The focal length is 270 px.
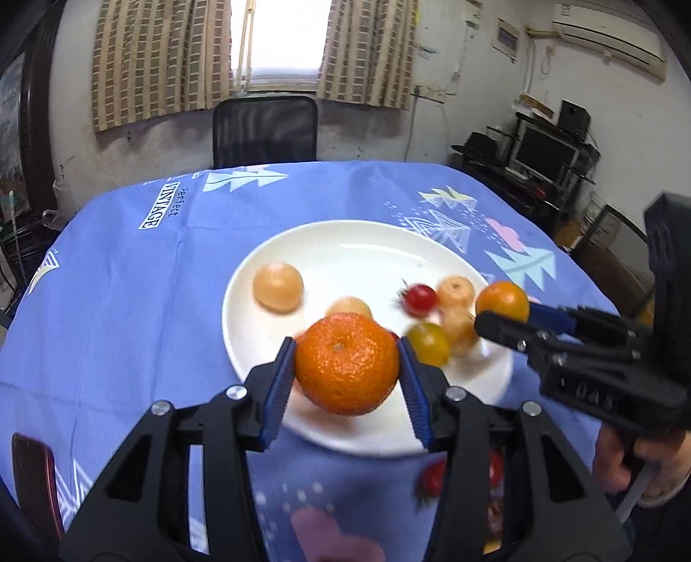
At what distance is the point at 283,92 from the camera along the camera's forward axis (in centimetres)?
97.4

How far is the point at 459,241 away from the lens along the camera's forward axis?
1.196 ft

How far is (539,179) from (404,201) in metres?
1.428

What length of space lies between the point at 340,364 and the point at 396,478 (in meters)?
0.114

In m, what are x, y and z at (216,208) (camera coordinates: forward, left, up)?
(0.356, 0.193, 0.099)

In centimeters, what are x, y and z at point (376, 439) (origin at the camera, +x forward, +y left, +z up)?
(13.6, -1.9, -9.9)

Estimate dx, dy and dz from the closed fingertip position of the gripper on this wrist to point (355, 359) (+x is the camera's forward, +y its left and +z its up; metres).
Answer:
(-0.034, -0.004, 0.003)

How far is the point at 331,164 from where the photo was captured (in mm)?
525

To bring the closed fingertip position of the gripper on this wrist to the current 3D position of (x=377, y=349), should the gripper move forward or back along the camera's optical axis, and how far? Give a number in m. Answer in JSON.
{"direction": "back", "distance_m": 0.030}

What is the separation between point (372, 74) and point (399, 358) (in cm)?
120.1

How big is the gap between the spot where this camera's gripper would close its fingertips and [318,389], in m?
0.040

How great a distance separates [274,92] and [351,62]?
0.367 m

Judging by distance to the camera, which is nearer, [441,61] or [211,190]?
[211,190]

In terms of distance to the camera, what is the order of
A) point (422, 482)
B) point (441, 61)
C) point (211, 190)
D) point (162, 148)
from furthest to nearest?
1. point (441, 61)
2. point (162, 148)
3. point (211, 190)
4. point (422, 482)

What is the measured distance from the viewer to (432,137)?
52.53 inches

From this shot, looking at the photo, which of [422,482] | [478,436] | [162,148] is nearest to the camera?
[478,436]

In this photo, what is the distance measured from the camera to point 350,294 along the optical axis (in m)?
0.257

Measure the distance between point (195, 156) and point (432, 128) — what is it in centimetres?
126.7

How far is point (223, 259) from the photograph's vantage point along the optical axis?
275 millimetres

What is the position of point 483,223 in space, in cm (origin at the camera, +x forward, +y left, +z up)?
(42.1, -24.6, 9.1)

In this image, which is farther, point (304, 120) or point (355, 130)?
point (355, 130)

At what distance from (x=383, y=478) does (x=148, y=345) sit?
21.3 cm

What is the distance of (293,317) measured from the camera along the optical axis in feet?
0.737

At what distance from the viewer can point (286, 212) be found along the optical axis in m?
0.369

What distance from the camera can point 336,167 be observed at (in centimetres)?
50.9

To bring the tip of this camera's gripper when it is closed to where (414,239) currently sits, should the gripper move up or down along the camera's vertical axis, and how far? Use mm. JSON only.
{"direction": "up", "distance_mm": 75}

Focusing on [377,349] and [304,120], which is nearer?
[377,349]
